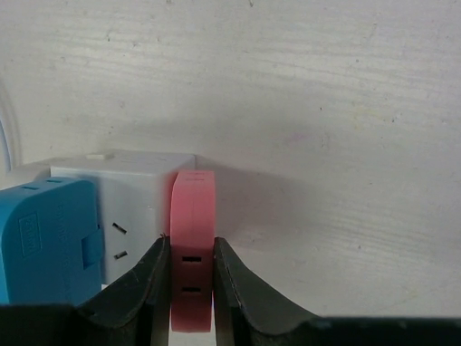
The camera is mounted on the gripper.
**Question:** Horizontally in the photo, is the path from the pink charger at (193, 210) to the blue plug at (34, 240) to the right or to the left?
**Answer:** Left.

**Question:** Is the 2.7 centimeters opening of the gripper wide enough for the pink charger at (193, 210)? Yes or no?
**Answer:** Yes.

